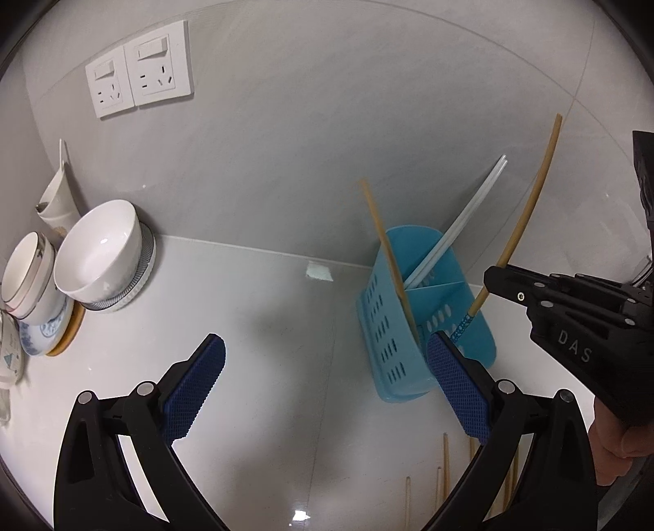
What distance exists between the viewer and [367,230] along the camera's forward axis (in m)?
0.32

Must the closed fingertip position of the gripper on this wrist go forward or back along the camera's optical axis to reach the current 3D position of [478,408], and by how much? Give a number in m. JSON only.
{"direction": "back", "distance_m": 0.070}

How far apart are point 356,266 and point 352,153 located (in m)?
0.18

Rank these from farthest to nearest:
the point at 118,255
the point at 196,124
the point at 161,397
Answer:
the point at 118,255 > the point at 196,124 > the point at 161,397

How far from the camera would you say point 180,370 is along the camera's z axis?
0.248 ft

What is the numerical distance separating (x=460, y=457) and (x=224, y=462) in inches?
11.33

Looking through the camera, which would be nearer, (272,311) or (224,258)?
(272,311)

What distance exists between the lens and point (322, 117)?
203 mm

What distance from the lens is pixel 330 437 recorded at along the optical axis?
0.24 m

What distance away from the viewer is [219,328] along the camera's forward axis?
0.981 feet

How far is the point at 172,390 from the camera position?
0.212 feet

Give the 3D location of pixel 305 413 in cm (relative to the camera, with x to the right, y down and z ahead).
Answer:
(-2.2, 16.4, 25.2)

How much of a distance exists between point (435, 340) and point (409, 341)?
0.303 feet

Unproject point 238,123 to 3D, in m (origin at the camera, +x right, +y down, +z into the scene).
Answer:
(-0.087, -0.146, 0.212)

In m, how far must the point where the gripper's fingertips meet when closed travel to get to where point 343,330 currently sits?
0.19

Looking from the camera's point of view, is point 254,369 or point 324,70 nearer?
point 324,70

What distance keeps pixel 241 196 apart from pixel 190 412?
0.27m

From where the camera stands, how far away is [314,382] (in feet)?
0.90

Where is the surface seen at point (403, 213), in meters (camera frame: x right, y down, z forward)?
(0.093, -0.066, 0.283)

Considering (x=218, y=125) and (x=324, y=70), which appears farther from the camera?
(x=218, y=125)

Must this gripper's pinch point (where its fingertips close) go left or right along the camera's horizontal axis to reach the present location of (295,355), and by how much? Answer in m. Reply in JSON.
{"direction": "left", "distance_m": 0.036}

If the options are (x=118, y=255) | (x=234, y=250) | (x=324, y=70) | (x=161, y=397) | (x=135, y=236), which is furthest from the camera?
(x=234, y=250)

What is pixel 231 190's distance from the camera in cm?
28.6

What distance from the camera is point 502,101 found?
14.8 cm

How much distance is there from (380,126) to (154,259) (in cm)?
35.8

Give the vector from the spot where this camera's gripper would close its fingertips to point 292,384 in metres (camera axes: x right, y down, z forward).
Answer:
(-0.037, 0.100, 0.140)
